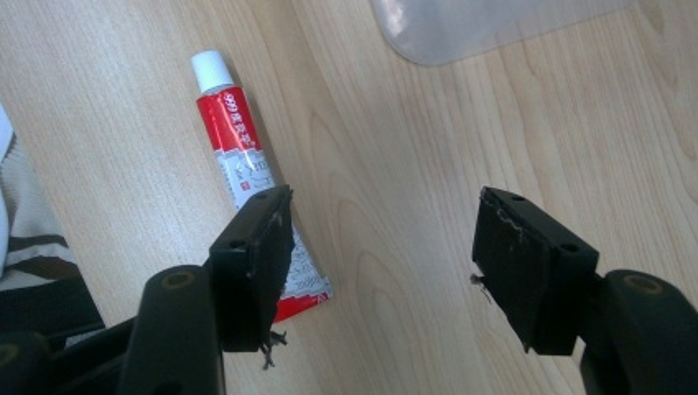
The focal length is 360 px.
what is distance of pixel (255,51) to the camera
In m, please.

0.175 m

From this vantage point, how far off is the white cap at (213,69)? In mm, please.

155 mm

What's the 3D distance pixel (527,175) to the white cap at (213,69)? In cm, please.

17.6 cm

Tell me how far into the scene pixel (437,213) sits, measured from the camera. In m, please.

0.197 m

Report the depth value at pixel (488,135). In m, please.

0.201 m

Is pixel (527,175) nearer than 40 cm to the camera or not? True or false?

true

